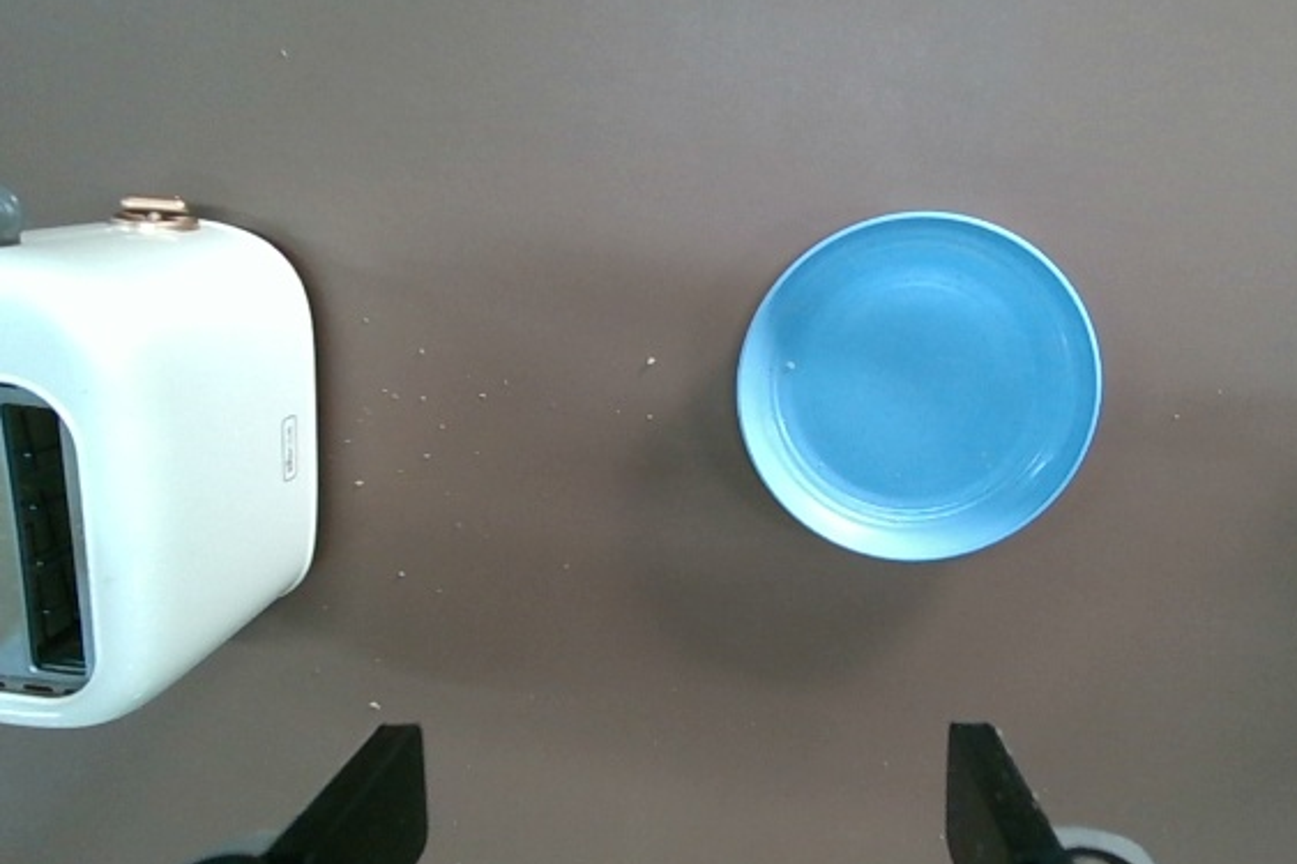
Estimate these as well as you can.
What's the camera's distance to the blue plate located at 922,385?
Roughly 50.9 cm from the viewpoint.
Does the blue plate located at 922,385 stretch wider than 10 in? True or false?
False.
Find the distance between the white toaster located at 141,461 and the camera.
Approximately 38.3 cm.
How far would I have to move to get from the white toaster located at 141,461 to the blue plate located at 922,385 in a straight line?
It comes to 38.5 cm.
